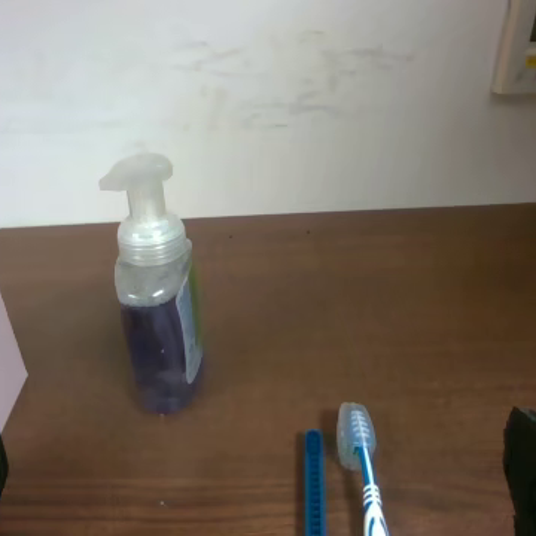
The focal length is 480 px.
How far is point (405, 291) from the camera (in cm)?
45.5
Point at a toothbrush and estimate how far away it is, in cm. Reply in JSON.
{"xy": [353, 426], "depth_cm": 28.9}
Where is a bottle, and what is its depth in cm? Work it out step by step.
Pixel: (155, 280)
Edges: (116, 289), (194, 277)
Size in the image = √((194 - 116)² + (289 - 277)²) = 79 px
Real size ≈ 4.8 cm
Depth = focal length × real size / size in the image = 480 × 4.8 / 79 = 29.2 cm
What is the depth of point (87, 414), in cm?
33.4
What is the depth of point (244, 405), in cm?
33.6
